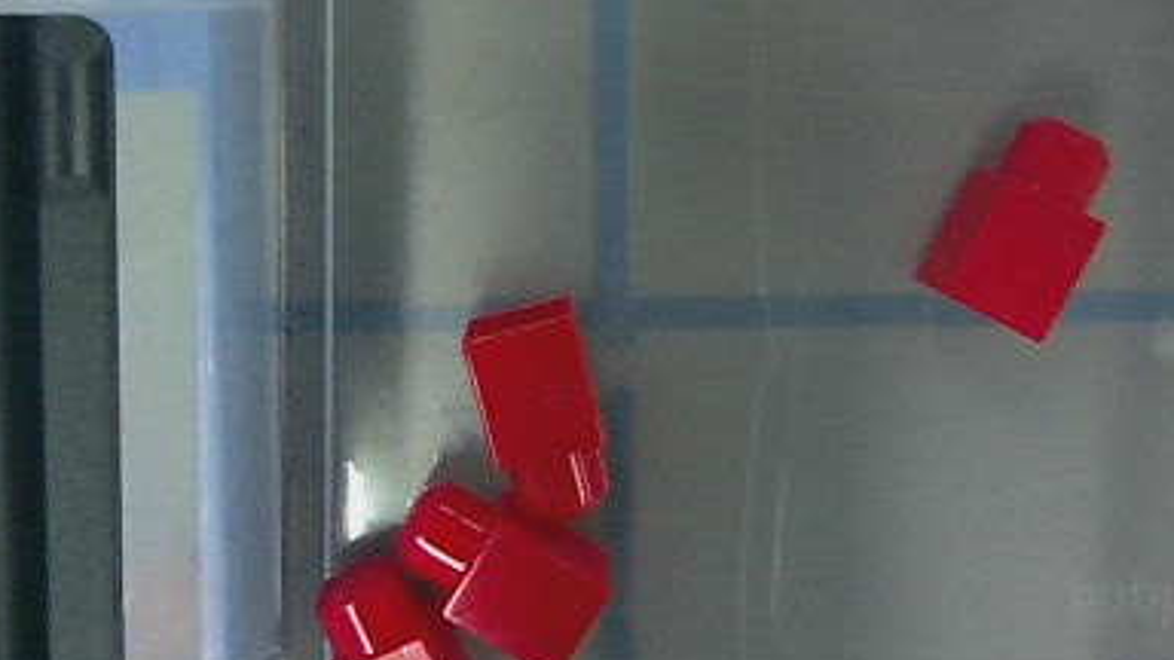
How much is the width of the red block at 1016,242?
A. 0.037m
B. 0.026m
C. 0.018m
A

What is the real-world size of the red block at 1016,242 at its longest?
A. 0.149m
B. 0.091m
C. 0.245m
D. 0.055m
D

